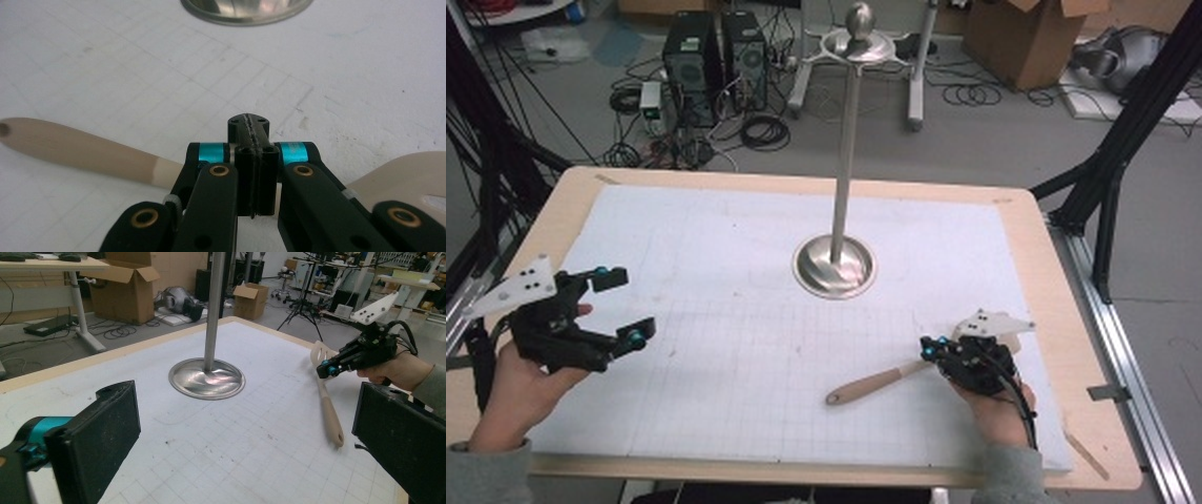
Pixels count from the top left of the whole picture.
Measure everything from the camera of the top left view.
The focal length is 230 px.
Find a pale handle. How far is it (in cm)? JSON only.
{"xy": [79, 150], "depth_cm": 13.3}
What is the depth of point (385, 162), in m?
0.127
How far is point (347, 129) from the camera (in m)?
0.140
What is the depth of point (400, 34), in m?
0.187
